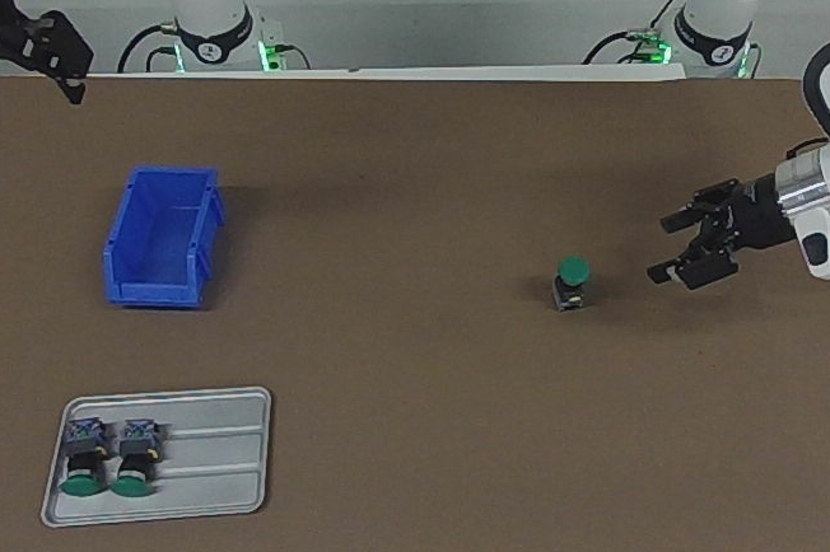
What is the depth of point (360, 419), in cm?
91.7
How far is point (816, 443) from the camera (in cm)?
90.2
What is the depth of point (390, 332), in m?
0.982
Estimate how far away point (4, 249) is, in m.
1.040
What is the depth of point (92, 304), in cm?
99.3
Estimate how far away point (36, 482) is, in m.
0.861
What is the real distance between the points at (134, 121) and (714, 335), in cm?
88.6
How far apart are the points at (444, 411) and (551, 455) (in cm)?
13.3
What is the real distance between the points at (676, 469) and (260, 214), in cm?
63.0
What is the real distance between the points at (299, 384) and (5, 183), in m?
0.541
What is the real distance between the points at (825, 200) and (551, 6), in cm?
126.6
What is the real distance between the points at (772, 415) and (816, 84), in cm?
39.5
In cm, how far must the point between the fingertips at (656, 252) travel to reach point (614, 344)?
13.2
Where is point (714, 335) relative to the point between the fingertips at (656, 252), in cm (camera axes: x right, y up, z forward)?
8.9, -10.6, 6.0
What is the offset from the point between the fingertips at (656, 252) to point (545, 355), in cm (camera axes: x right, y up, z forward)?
-12.7, -12.8, 3.8
